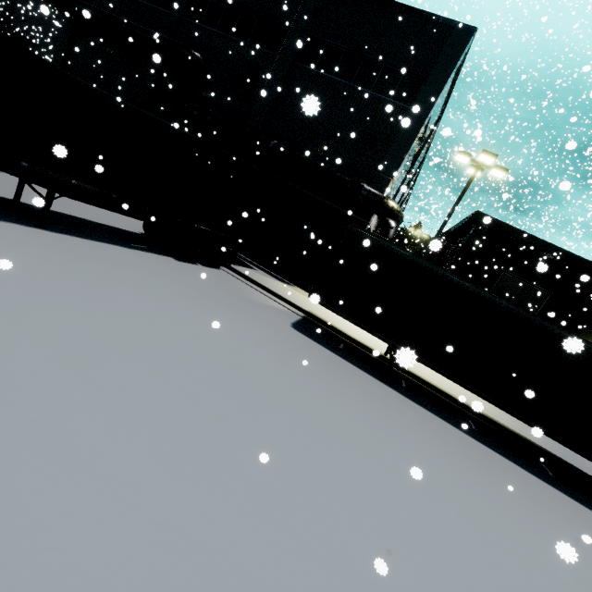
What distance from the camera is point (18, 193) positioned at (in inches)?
328

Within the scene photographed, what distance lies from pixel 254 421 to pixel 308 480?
1171 millimetres

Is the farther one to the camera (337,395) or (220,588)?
(337,395)

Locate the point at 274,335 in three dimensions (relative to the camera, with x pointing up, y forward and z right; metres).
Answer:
(-1.16, 8.73, -0.64)

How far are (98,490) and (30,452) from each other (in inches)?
28.7

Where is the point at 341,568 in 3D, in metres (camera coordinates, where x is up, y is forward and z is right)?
(-2.93, 3.19, 0.49)

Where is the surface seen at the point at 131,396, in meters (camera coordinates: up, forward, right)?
(-1.34, 3.95, -2.19)

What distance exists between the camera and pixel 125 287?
6848mm

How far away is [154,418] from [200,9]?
21.7 m

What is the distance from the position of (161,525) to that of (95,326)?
11.4 feet

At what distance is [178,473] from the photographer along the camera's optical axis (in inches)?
129

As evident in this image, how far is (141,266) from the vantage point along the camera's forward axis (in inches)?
338

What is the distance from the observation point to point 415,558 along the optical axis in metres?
3.78

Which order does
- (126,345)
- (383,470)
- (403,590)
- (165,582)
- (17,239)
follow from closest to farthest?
1. (165,582)
2. (403,590)
3. (126,345)
4. (383,470)
5. (17,239)

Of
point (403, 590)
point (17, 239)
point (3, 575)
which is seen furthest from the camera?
point (17, 239)

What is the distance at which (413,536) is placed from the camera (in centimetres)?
410

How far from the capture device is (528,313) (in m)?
8.45

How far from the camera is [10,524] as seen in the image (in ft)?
7.29

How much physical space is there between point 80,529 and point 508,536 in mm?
6621

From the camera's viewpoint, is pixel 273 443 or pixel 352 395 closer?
pixel 273 443

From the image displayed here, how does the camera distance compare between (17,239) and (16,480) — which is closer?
(16,480)

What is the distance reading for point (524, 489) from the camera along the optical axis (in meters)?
7.35

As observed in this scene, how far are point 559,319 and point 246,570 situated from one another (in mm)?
28651
